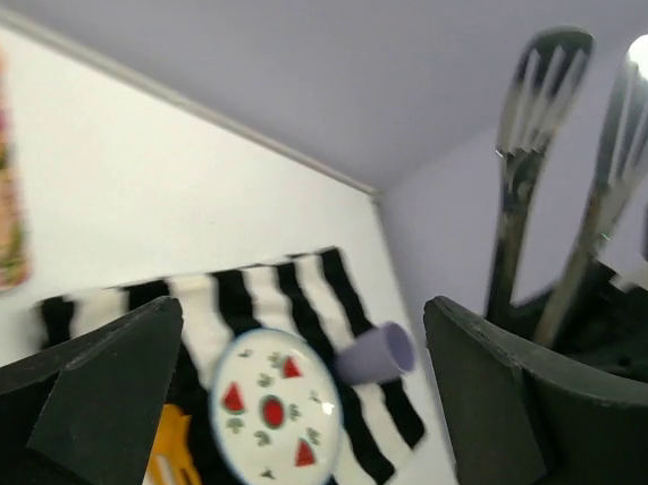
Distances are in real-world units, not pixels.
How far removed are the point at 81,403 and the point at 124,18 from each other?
62.0 cm

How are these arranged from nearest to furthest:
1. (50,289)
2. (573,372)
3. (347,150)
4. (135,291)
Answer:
(573,372), (50,289), (135,291), (347,150)

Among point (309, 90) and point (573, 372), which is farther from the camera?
point (309, 90)

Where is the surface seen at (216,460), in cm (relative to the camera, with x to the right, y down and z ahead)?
(-11.1, 22.5, 44.6)

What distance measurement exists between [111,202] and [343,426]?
0.418 m

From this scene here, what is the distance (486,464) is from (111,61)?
686mm

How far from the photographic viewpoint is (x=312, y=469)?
1.736 feet

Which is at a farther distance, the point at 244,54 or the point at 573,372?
the point at 244,54

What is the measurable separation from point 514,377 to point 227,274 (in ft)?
1.665

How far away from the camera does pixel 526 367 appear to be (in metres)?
0.084

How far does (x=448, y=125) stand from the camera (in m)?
0.923

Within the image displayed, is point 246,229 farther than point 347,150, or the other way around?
point 347,150

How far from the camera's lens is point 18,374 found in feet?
0.265

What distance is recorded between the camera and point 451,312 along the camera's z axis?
0.125 m

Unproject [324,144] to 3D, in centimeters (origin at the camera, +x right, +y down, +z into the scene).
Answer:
(0.0, -19.6, 89.5)

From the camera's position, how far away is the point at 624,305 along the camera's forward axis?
24.3 centimetres

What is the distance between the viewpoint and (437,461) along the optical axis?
29.39 inches

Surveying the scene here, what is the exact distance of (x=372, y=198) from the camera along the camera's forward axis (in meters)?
1.033

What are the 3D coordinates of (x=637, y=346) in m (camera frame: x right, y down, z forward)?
(0.153, 0.051, 0.215)

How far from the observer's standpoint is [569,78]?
187 mm

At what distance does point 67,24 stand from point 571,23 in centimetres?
76.5

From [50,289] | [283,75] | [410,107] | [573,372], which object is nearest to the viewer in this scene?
[573,372]

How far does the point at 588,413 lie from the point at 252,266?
1.892 ft
